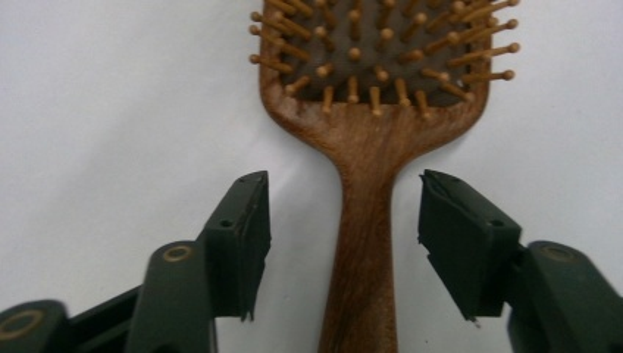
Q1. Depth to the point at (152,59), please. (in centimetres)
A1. 13.2cm

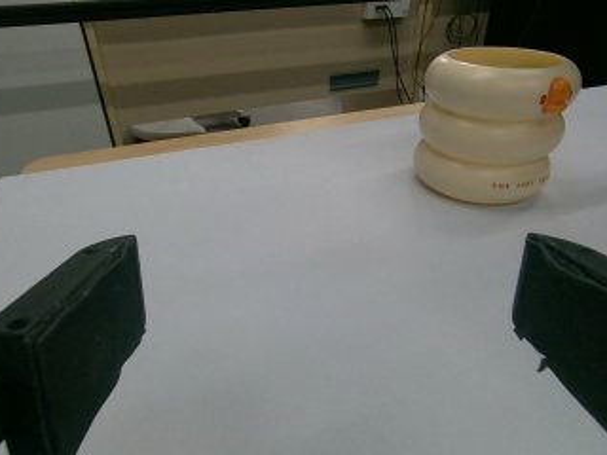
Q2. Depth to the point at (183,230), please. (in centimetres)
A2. 29.5cm

